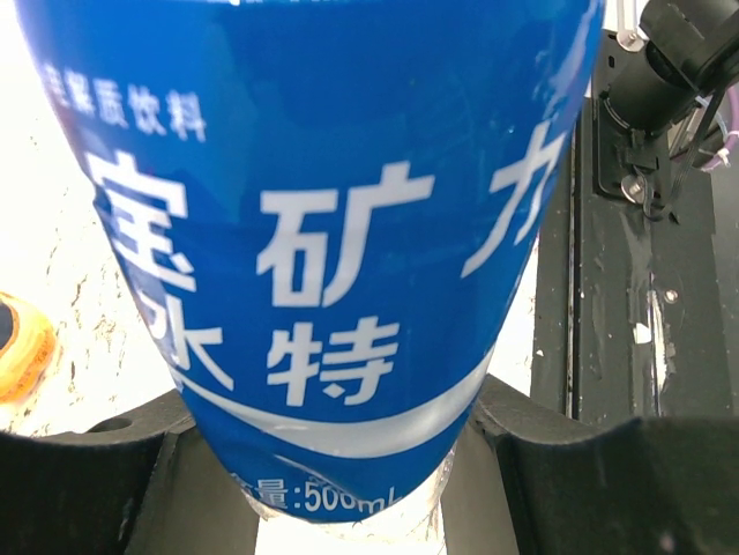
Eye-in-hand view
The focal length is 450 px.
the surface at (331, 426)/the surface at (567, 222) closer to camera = surface at (331, 426)
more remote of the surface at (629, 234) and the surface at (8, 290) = surface at (629, 234)
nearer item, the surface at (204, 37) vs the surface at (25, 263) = surface at (204, 37)
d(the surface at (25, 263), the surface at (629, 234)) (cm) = 46.2
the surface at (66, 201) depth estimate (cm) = 31.9
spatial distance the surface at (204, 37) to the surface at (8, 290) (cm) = 34.0
